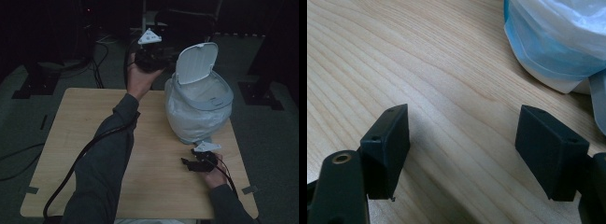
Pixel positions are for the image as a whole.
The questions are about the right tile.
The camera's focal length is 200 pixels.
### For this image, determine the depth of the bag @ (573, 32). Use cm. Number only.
7.2

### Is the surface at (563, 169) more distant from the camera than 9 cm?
no

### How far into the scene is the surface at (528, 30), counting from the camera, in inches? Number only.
3.9

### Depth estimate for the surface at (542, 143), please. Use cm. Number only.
7.6

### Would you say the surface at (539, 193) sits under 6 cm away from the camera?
no

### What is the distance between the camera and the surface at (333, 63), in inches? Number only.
5.1

